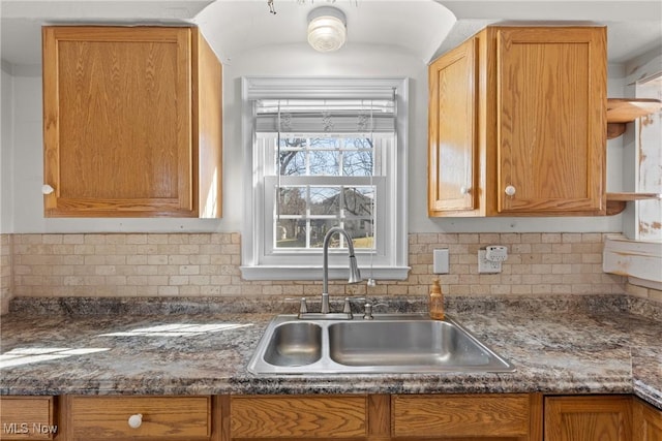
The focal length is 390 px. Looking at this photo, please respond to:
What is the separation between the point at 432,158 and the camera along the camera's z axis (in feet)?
6.04

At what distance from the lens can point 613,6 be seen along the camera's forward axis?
59.7 inches

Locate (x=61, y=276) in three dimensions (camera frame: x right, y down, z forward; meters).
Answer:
(-1.30, 0.27, 1.89)

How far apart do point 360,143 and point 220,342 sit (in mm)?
1163

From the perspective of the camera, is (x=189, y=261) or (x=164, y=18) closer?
(x=164, y=18)

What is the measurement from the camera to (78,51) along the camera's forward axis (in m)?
1.49

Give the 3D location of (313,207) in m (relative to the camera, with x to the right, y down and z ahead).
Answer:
(-0.09, -0.07, 2.01)

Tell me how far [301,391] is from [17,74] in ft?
6.56

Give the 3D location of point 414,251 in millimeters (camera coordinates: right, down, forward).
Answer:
(409, 153, 1919)

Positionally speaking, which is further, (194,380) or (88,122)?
(88,122)

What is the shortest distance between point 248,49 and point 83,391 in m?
1.56

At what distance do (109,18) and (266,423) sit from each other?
60.6 inches

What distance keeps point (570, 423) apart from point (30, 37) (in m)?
2.42

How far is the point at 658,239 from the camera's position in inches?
70.3

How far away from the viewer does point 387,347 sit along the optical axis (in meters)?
1.74

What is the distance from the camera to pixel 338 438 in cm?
117

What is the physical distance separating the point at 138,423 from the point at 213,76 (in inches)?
54.0

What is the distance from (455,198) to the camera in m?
1.67

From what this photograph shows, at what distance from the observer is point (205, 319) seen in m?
1.78

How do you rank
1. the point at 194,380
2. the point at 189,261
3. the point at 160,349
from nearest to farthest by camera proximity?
the point at 194,380, the point at 160,349, the point at 189,261

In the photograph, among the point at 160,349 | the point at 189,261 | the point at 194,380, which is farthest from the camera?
the point at 189,261

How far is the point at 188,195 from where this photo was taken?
59.4 inches

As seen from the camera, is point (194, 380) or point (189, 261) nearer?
point (194, 380)
